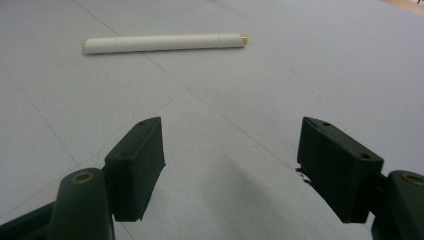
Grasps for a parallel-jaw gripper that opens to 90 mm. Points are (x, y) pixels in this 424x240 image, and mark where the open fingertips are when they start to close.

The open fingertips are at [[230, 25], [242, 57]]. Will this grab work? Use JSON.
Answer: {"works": false, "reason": "off_balance"}

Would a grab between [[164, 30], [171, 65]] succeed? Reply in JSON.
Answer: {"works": true}

